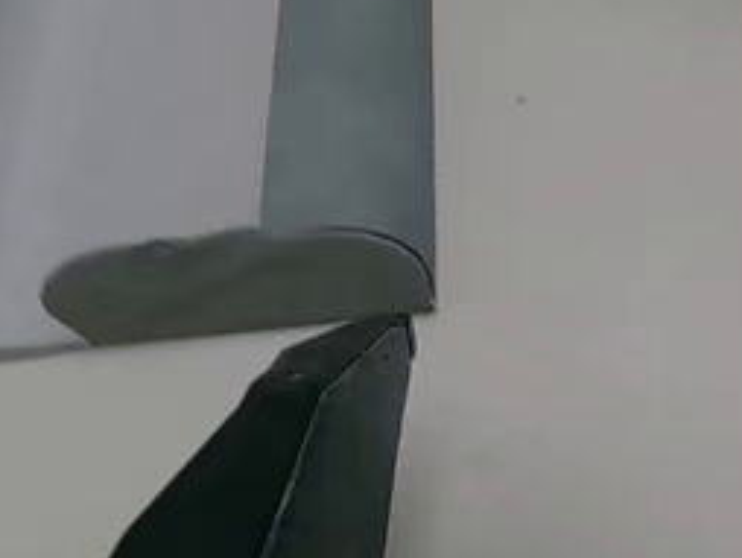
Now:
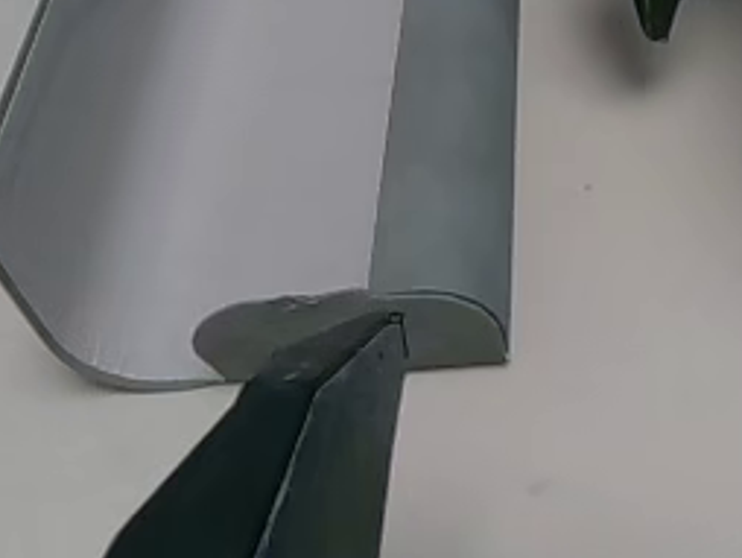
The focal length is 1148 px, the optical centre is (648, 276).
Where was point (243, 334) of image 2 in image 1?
[105, 288]
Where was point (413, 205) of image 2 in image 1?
[311, 125]
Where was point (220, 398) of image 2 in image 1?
[82, 366]
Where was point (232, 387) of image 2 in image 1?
[97, 351]
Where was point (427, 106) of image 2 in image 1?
[324, 4]
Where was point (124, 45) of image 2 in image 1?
out of view
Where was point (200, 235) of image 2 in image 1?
[50, 168]
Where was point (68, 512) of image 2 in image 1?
out of view
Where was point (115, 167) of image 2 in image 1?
out of view
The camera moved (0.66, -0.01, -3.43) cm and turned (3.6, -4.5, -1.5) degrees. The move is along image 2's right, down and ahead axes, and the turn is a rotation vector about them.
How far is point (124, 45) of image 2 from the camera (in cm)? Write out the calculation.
Same point in image 1: out of view, so can't triangulate
Depth ≈ 24.0 cm
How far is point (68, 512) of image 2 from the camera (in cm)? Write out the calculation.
Same point in image 1: out of view, so can't triangulate
Depth ≈ 20.6 cm
